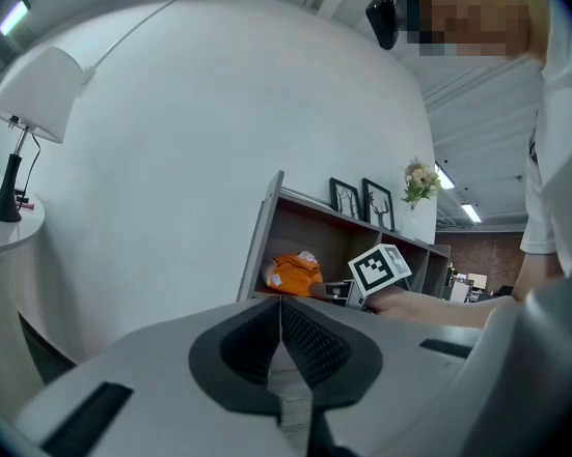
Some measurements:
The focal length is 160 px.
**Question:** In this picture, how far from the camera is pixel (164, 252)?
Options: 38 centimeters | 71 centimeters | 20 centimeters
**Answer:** 38 centimeters

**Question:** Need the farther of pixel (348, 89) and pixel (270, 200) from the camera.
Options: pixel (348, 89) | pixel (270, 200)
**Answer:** pixel (348, 89)

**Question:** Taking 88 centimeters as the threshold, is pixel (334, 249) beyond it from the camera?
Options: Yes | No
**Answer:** No

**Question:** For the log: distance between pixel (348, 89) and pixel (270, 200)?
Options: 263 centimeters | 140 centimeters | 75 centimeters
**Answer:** 75 centimeters

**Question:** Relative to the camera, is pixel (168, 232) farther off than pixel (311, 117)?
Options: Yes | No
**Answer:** No

